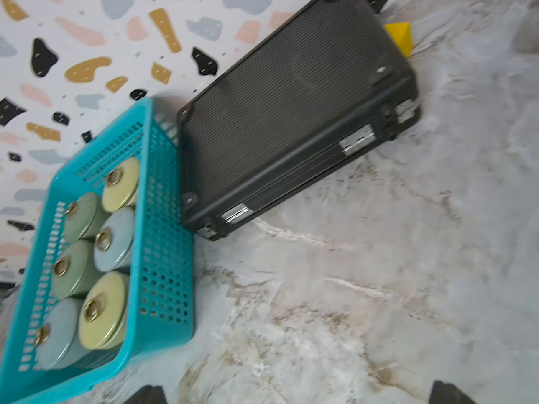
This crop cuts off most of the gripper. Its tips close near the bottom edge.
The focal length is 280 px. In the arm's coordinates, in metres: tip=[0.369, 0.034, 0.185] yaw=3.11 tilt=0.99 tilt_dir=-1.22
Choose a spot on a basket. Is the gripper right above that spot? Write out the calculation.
Basket: at (164, 249)
Spot straight below the gripper: (403, 387)
Offset right in the picture ~ -0.245 m
Offset up in the picture ~ 0.134 m
Picture right, in the arm's axes = (cos(yaw), sin(yaw)) = (cos(3.11), sin(3.11)) = (-1.000, 0.032)
Picture up, in the arm's axes = (-sin(yaw), cos(yaw)) = (-0.032, -1.000)
Move = offset right * picture right + offset up * picture up = -0.245 * (-1.000, 0.032) + 0.134 * (-0.032, -1.000) = (0.241, -0.142) m
New position = tip + move = (0.369, 0.034) + (0.241, -0.142) = (0.610, -0.108) m
Distance to move = sqrt(0.241**2 + (-0.142)**2) = 0.280 m
Lined up (within 0.02 m)? 0.280 >= 0.02, so no
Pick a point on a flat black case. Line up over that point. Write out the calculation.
Flat black case: at (295, 119)
Spot straight below the gripper: (403, 387)
Offset right in the picture ~ -0.065 m
Offset up in the picture ~ 0.240 m
Picture right, in the arm's axes = (cos(yaw), sin(yaw)) = (cos(3.11), sin(3.11)) = (-1.000, 0.032)
Picture up, in the arm's axes = (-sin(yaw), cos(yaw)) = (-0.032, -1.000)
Move = offset right * picture right + offset up * picture up = -0.065 * (-1.000, 0.032) + 0.240 * (-0.032, -1.000) = (0.057, -0.242) m
New position = tip + move = (0.369, 0.034) + (0.057, -0.242) = (0.426, -0.208) m
Distance to move = sqrt(0.057**2 + (-0.242)**2) = 0.249 m
Lined up to begin with (within 0.02 m)? 0.249 >= 0.02, so no
